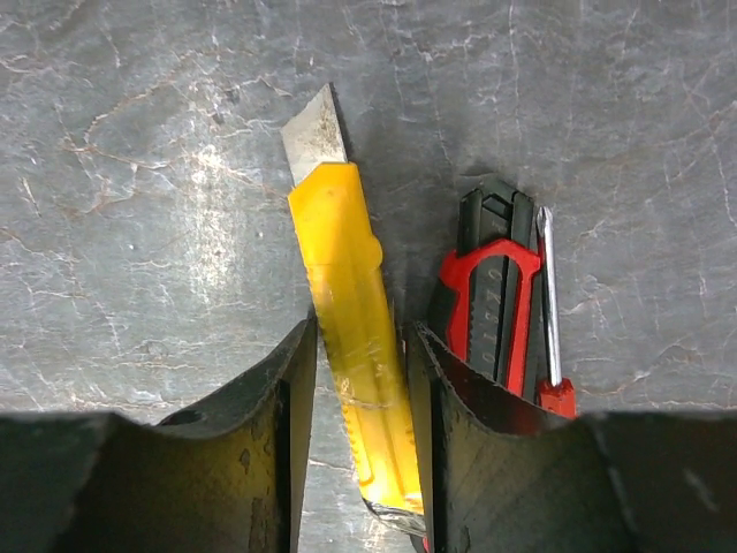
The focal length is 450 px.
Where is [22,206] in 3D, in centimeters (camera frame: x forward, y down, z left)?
(13.8, -2.2, 10.6)

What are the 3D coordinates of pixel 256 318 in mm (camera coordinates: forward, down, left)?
(152, 14, 37)

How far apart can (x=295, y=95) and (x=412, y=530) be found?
0.494 feet

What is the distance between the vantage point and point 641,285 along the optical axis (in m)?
0.146

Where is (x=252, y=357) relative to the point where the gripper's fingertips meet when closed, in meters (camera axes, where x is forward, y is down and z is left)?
(0.009, 0.010, 0.038)

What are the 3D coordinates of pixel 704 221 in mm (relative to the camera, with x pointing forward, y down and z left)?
(137, -17, -104)

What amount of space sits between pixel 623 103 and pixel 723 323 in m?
0.085

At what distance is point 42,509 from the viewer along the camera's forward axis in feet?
0.099

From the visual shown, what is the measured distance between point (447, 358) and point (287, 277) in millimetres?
62

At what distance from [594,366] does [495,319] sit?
0.171 ft

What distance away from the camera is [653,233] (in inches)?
5.47

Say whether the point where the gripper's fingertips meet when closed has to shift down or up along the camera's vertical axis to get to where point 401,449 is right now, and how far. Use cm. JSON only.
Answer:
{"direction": "down", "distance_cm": 3.7}

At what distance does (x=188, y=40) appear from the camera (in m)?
0.120

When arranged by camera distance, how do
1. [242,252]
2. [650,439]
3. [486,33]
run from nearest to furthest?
[650,439], [486,33], [242,252]

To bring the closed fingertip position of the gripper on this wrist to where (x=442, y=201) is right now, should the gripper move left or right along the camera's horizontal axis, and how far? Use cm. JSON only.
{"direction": "right", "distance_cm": 2.5}

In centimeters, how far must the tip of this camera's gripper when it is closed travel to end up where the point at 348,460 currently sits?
6.0

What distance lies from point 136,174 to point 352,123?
66 millimetres

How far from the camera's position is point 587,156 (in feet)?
0.427

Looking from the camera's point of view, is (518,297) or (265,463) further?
(518,297)

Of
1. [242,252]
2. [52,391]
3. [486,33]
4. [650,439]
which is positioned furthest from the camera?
[52,391]

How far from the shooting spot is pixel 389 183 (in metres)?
0.134

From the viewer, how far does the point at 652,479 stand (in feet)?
0.103

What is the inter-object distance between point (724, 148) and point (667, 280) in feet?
0.138

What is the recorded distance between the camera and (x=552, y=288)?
0.459ft

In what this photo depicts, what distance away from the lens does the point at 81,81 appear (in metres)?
0.124

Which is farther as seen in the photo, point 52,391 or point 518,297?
point 52,391

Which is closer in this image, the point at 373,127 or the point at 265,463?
the point at 265,463
